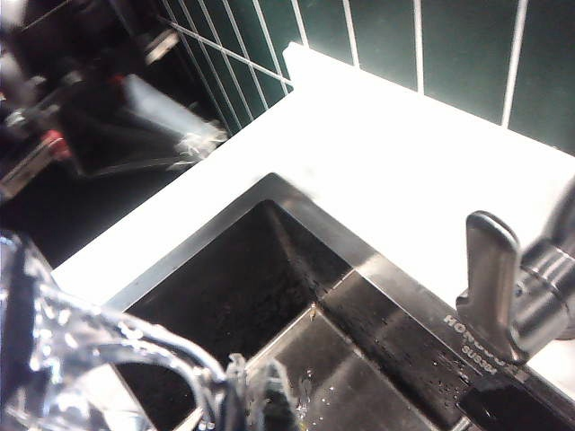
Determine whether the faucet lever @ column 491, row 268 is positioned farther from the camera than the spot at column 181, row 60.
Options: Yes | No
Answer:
No
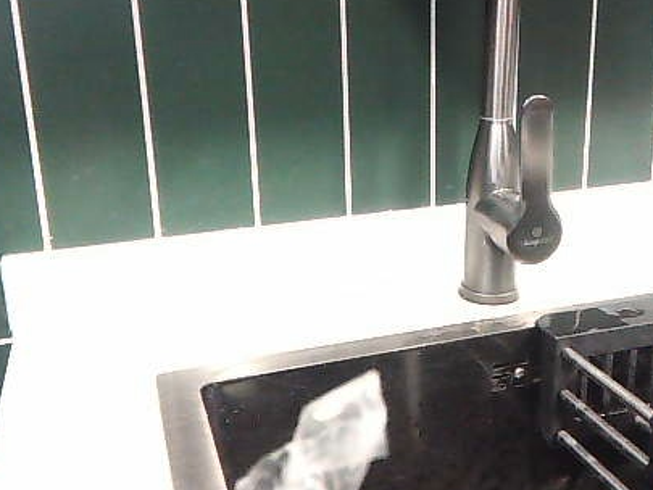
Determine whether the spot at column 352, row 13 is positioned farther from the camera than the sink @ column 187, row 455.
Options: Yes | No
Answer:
Yes
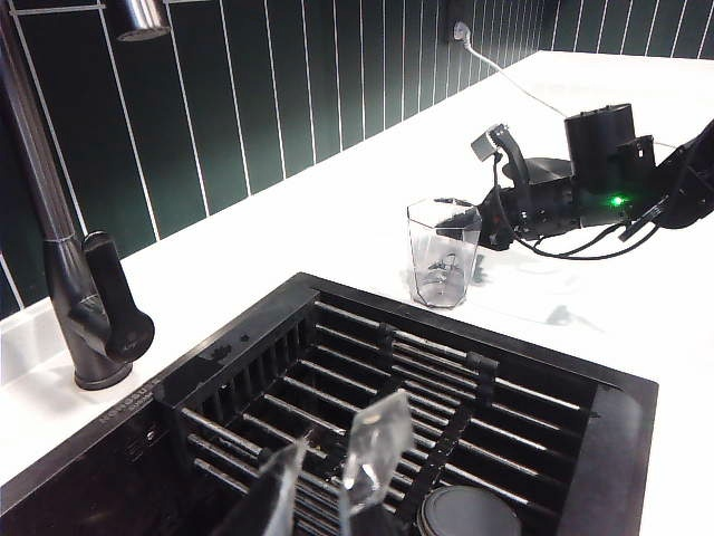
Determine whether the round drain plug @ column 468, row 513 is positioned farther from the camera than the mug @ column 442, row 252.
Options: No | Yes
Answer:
No
